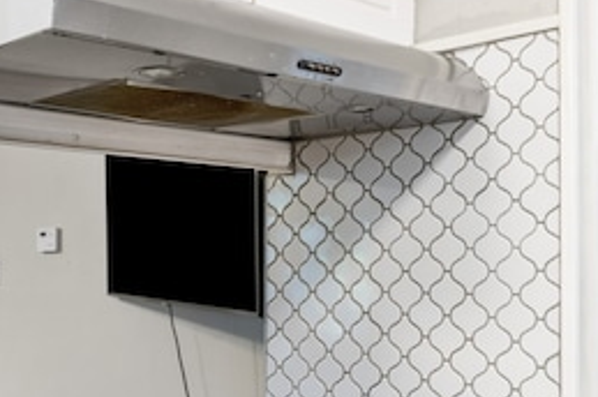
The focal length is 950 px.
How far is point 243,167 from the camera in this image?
2058mm

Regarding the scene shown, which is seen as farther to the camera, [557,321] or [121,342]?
[121,342]

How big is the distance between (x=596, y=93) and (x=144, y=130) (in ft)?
2.72

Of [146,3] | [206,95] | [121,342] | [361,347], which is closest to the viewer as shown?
[146,3]

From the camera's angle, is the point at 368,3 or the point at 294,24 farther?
the point at 368,3

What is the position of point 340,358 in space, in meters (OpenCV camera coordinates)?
(0.09, 0.34, 2.01)

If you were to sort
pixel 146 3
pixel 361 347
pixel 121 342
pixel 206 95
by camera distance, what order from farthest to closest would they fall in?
pixel 121 342 → pixel 361 347 → pixel 206 95 → pixel 146 3

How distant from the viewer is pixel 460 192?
6.10ft

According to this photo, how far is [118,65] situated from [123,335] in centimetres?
140

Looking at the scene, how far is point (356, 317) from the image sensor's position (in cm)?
200

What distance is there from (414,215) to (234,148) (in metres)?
0.41

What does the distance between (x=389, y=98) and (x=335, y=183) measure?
485 mm

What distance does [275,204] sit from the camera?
2187 millimetres

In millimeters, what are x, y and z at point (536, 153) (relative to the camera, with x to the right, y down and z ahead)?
(421, -77, 1747)

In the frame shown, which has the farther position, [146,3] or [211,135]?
[211,135]

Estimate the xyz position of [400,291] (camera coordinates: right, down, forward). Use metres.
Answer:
(0.20, 0.19, 1.93)

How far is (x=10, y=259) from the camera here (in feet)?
8.75

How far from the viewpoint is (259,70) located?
1.37m

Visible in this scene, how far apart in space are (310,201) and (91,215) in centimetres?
74

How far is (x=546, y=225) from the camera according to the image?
172 centimetres

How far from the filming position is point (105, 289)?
105 inches

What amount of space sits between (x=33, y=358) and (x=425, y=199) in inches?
57.5

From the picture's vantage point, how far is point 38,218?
250 cm
